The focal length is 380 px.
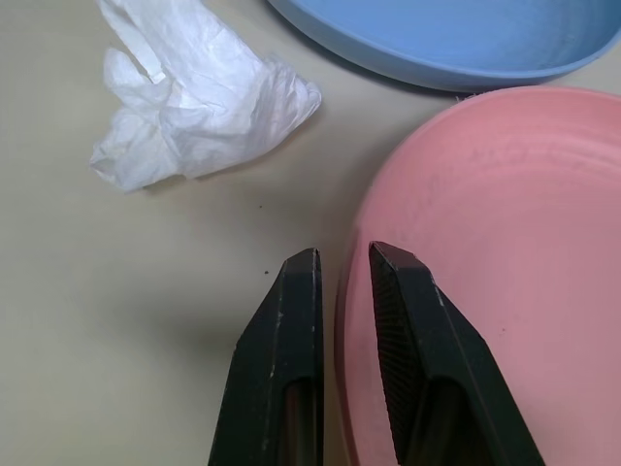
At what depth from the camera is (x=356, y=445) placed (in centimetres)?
8.5

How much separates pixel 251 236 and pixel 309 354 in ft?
0.241

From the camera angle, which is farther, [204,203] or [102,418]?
[204,203]

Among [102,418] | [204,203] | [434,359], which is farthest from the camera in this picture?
[204,203]

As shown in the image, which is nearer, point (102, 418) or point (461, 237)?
point (102, 418)

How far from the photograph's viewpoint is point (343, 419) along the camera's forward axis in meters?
0.087

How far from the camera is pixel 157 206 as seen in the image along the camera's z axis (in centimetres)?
12.8

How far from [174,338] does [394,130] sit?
4.51 inches

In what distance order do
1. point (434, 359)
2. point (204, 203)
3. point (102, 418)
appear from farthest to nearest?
1. point (204, 203)
2. point (102, 418)
3. point (434, 359)

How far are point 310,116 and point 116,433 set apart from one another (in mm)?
124

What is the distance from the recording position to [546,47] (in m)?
0.189

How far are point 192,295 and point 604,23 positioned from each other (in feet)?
0.737

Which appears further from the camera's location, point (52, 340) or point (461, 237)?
point (461, 237)

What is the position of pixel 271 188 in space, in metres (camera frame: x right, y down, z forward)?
(-0.013, -0.015, 0.138)

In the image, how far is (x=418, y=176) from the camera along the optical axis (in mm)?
135

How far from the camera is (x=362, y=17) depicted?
177 millimetres

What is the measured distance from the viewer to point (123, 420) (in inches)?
4.06

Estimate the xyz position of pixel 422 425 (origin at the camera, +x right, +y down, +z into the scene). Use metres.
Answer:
(0.019, 0.032, 0.063)

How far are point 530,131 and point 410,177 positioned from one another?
6.1 cm

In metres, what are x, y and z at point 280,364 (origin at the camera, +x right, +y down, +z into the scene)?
(-0.004, 0.021, 0.061)

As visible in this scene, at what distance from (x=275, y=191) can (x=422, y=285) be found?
0.077m

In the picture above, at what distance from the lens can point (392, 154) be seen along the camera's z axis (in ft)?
0.426

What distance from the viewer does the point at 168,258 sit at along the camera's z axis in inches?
4.83
